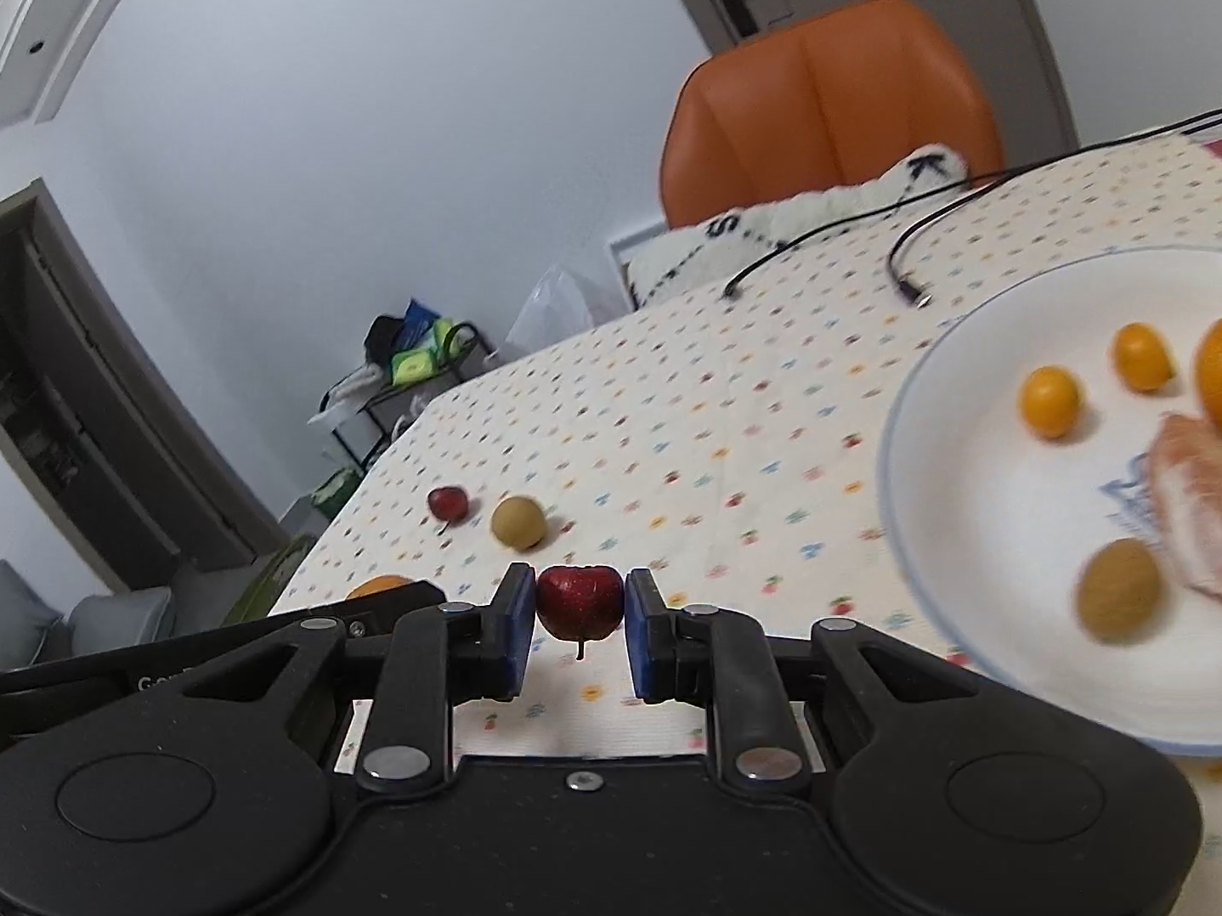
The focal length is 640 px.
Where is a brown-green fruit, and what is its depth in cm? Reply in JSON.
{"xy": [521, 525], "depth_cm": 30.1}
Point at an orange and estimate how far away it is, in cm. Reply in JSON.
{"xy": [1049, 398], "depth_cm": 17.0}
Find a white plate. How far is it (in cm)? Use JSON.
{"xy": [992, 517], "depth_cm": 16.8}
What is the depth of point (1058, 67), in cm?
106.1
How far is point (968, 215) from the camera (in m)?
0.356
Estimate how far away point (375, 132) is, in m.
1.667
